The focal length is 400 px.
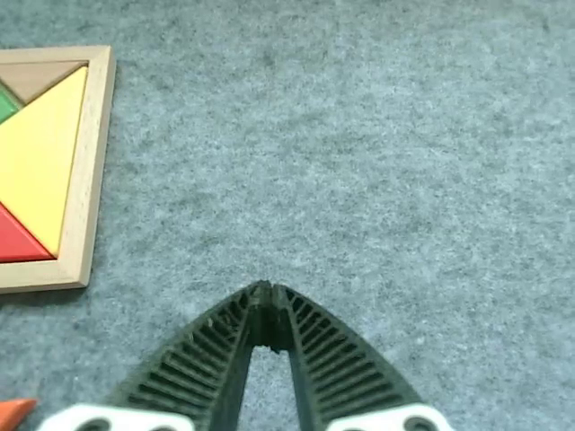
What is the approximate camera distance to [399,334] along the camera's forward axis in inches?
6.22

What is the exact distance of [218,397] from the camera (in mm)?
82

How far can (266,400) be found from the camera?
0.148 metres

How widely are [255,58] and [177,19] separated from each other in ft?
0.170

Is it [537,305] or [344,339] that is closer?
[344,339]

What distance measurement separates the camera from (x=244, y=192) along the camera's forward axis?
0.181m

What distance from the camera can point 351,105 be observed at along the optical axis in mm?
202

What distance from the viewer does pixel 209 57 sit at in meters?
0.212

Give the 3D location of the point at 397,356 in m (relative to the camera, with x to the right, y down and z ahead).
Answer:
(0.038, 0.054, 0.155)

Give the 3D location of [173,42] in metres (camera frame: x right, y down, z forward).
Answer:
(-0.066, -0.092, 0.216)

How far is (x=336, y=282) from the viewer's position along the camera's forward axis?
16.6 centimetres

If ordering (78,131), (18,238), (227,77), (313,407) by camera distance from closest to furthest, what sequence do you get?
1. (313,407)
2. (18,238)
3. (78,131)
4. (227,77)

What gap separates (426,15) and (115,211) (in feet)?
0.641

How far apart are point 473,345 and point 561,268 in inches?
2.08

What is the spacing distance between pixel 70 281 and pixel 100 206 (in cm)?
3.7

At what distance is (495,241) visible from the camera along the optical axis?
17.4cm

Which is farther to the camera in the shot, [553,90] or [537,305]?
[553,90]

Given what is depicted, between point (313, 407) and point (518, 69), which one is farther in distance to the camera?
point (518, 69)

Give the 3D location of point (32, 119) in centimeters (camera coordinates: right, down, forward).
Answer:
(-11.9, -4.3, 18.3)

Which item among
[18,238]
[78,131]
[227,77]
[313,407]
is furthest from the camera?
[227,77]

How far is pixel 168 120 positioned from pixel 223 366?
0.140 meters

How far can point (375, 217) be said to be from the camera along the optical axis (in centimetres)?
17.7

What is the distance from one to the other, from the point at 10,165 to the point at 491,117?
22.2 cm
